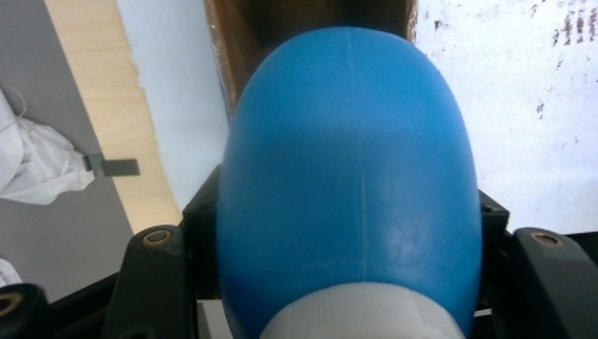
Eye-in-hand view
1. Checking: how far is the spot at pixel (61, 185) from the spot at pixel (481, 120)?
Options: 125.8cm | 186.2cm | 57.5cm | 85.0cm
125.8cm
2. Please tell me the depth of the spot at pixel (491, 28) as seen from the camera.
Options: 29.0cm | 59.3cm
29.0cm
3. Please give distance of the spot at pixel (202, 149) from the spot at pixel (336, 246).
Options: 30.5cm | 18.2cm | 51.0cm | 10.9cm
30.5cm
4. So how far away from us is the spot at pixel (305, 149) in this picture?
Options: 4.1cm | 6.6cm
6.6cm
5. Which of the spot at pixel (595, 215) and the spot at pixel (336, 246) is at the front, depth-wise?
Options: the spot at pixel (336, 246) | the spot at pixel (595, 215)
the spot at pixel (336, 246)
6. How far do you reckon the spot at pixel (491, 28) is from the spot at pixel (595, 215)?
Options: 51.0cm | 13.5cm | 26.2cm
26.2cm
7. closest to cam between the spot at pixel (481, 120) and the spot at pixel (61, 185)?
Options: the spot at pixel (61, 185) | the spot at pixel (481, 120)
the spot at pixel (481, 120)
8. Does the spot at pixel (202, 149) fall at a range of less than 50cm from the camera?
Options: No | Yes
Yes
